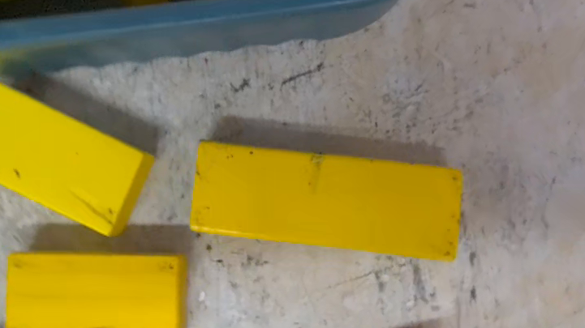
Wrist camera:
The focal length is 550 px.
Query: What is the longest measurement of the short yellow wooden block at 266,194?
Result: 9.0 centimetres
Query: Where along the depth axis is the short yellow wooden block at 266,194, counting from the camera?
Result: 18.5 centimetres
